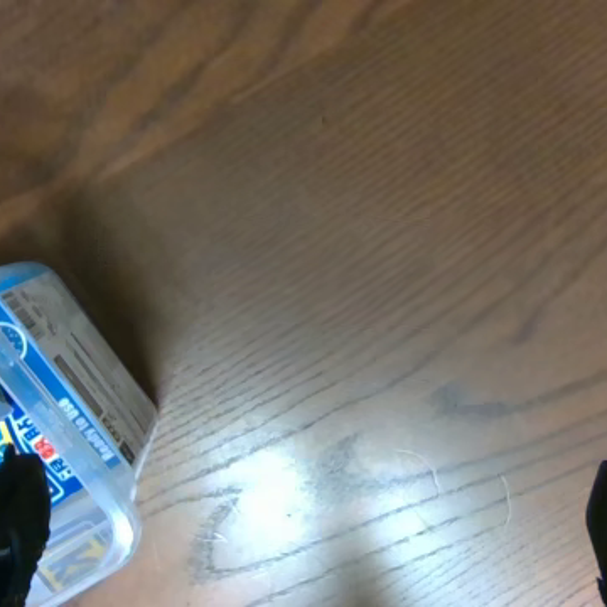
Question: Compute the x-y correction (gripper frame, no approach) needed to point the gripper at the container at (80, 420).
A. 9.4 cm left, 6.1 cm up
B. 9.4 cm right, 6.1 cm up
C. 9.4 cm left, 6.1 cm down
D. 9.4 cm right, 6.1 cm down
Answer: C

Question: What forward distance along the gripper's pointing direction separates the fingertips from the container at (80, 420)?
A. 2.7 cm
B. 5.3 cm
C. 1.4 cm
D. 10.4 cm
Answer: D

